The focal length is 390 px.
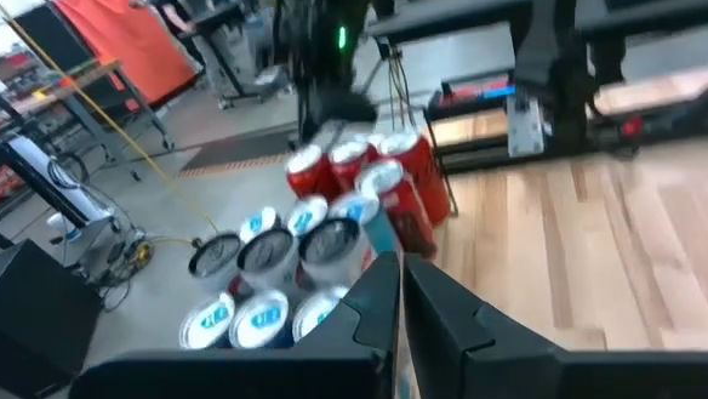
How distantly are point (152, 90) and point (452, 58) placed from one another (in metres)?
3.558

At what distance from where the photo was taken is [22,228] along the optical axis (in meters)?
3.676

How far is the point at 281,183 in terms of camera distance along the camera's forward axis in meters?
2.684

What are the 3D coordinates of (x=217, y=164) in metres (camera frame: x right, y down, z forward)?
(-1.166, -0.301, 3.394)

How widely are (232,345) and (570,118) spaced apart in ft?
1.683

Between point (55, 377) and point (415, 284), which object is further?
point (55, 377)

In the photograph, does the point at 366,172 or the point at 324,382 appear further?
the point at 366,172

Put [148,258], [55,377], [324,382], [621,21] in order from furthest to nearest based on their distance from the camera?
[148,258]
[55,377]
[621,21]
[324,382]

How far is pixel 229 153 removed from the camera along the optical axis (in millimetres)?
3477

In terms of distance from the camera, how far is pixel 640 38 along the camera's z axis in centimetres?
69.4

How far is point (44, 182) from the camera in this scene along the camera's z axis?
285.2 cm

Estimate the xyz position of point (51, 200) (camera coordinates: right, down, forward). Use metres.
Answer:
(-2.226, 0.009, 2.923)

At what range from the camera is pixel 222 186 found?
3.024 meters

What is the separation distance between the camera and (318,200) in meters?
0.401

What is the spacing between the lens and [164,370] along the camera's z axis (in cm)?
3.5

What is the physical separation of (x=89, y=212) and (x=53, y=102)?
1.064 metres

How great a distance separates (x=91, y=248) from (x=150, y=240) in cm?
58.3

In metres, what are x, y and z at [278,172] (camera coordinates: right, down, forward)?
(-0.541, -0.191, 2.834)

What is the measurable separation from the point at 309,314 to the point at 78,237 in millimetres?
3474

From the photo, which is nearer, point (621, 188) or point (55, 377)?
point (621, 188)

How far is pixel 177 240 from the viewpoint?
2677 mm

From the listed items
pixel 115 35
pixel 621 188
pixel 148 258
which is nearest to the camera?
pixel 621 188

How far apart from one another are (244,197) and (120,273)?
0.943m
